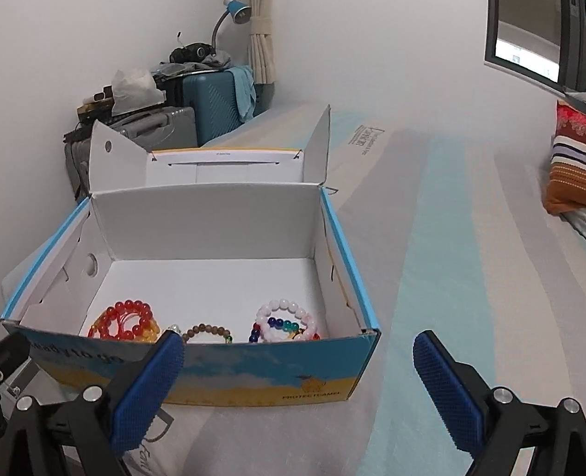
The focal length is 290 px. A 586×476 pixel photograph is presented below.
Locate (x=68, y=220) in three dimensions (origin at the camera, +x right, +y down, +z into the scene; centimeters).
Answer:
(-28.4, -2.7, 27.7)

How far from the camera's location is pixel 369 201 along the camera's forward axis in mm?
609

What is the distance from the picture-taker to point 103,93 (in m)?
0.691

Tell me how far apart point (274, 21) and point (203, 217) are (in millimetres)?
1235

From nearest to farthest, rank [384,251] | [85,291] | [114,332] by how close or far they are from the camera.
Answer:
[114,332], [85,291], [384,251]

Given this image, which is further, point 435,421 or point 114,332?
point 114,332

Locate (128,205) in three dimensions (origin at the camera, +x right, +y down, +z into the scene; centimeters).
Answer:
(-22.9, -4.8, 35.0)

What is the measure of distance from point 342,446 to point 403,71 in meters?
1.290

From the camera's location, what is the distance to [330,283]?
0.316 metres

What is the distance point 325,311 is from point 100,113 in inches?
35.55

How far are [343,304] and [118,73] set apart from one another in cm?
97.2

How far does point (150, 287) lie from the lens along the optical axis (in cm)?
35.8

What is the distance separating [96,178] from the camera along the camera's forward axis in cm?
34.8

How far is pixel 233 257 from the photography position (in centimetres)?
41.6

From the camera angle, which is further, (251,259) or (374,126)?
(374,126)

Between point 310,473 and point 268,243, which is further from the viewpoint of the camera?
point 268,243

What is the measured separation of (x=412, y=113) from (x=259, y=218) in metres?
1.045

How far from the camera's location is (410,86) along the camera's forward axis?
3.393ft

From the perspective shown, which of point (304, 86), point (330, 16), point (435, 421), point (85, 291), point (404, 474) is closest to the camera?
point (404, 474)

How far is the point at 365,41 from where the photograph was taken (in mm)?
1005

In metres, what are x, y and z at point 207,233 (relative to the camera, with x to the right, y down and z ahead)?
(-0.120, -0.007, 0.390)

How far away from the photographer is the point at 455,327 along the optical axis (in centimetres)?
31.7

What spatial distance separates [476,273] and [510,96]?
101.3 centimetres
